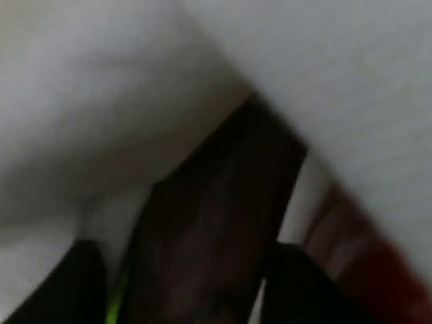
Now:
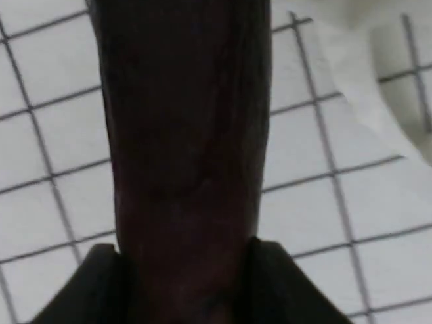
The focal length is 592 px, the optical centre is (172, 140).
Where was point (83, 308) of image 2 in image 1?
on the gripper
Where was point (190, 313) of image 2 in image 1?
moved
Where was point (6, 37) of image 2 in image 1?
out of view
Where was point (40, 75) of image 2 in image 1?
out of view
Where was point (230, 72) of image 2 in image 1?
moved
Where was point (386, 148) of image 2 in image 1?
out of view
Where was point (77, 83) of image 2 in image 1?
out of view
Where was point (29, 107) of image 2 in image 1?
out of view
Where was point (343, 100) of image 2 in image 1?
out of view
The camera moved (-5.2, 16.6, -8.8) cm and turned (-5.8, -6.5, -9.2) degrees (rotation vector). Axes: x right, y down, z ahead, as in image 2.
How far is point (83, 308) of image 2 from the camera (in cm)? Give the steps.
In image 1: it moves with the camera, so can't triangulate
Depth by eye ≈ 8.8 cm
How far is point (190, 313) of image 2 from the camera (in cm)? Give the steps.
In image 1: it moved, so can't triangulate
Depth by eye ≈ 10.1 cm
